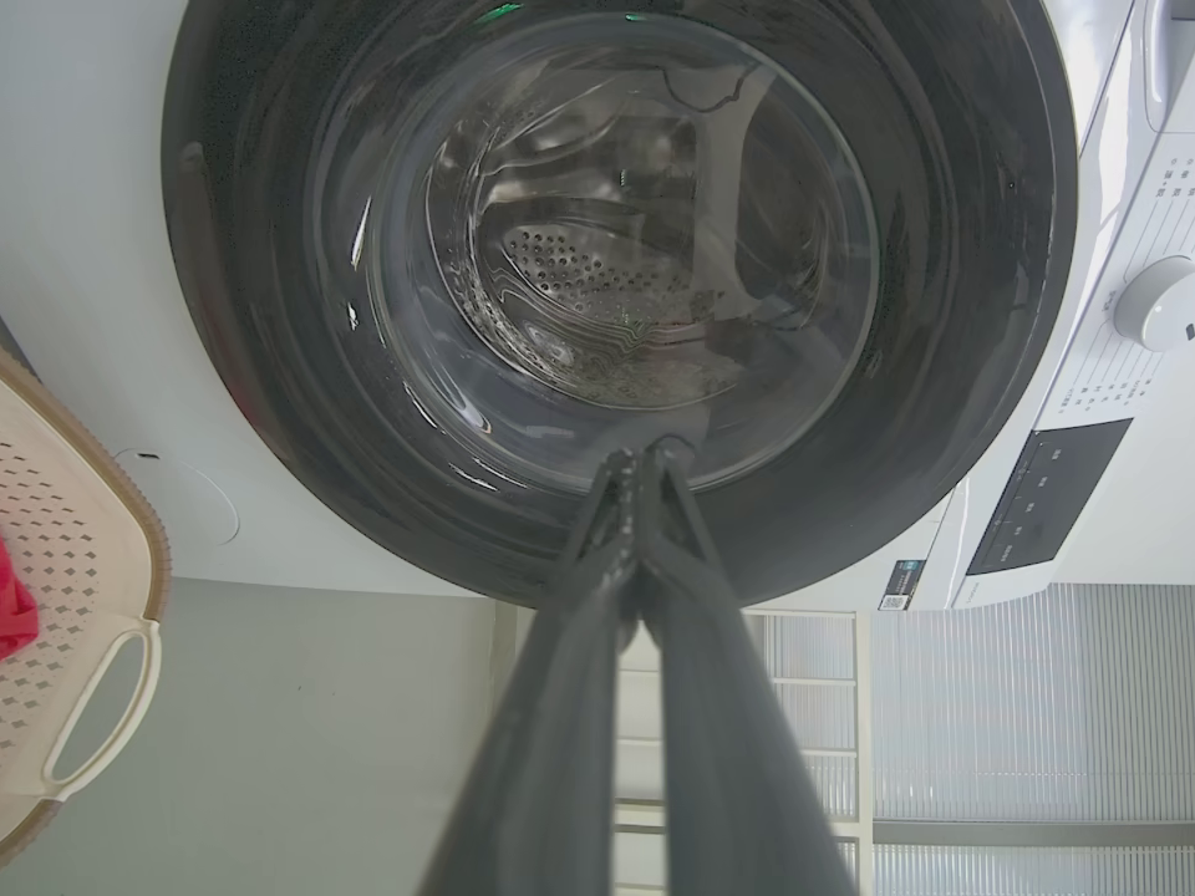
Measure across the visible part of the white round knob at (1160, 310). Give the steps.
Real size ≈ 5.8 cm
Edge pixels: (1143, 344), (1188, 257)
Size in the image = √((1188 - 1143)² + (344 - 257)²) = 98 px
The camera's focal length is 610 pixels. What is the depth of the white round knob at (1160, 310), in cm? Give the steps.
Distance from the camera = focal length × real size / size in the image = 610 × 5.8 / 98 = 36.1 cm
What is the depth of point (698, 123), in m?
0.358
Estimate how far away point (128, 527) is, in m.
0.431
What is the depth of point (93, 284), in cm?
41.7
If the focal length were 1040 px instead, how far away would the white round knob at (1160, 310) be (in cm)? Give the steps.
Distance from the camera = focal length × real size / size in the image = 1040 × 5.8 / 98 = 61.6 cm
